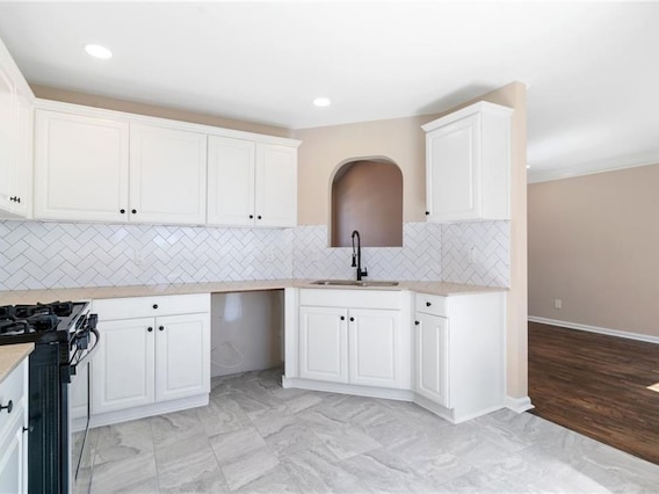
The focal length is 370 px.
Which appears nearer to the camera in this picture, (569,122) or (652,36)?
(652,36)

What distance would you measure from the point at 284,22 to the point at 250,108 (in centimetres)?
129

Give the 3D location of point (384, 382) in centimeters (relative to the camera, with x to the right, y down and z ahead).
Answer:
(43, 107, 295)

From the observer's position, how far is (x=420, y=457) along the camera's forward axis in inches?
85.3

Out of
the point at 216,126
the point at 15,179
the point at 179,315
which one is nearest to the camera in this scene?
the point at 15,179

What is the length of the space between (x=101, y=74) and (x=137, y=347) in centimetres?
194

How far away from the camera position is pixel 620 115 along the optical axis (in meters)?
3.69

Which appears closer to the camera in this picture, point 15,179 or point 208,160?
point 15,179

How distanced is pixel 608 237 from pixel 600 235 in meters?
0.10

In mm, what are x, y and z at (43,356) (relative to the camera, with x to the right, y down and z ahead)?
(-1077, 413, 1367)

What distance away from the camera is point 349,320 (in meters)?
3.01

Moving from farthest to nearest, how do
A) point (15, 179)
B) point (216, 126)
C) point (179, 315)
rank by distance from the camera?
point (216, 126) → point (179, 315) → point (15, 179)

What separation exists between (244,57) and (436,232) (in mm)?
2154

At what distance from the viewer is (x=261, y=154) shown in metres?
3.38

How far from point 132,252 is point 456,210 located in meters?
2.65

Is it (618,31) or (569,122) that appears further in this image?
(569,122)

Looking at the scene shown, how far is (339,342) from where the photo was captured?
120 inches

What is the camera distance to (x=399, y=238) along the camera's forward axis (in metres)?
5.05

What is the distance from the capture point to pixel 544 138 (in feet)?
14.4

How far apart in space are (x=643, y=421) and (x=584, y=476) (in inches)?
41.5

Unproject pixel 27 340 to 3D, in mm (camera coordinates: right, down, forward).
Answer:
(-1137, 351, 1364)

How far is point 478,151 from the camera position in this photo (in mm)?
2757

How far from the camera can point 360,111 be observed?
3413 mm
